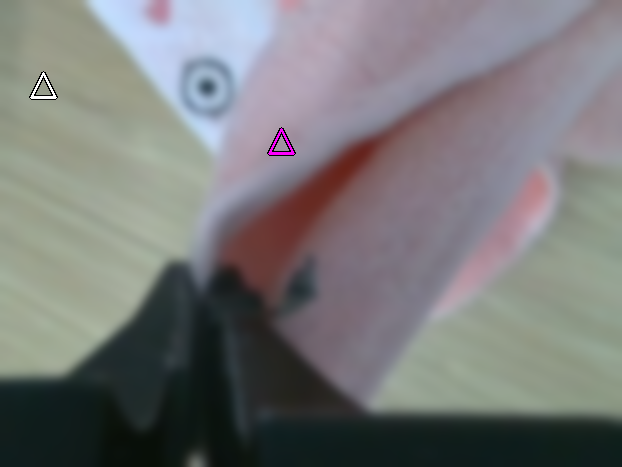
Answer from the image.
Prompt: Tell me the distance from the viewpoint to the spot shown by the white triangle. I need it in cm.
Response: 28.1

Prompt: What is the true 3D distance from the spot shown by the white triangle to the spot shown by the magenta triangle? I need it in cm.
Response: 18.0

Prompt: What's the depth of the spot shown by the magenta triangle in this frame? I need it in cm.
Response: 14.5

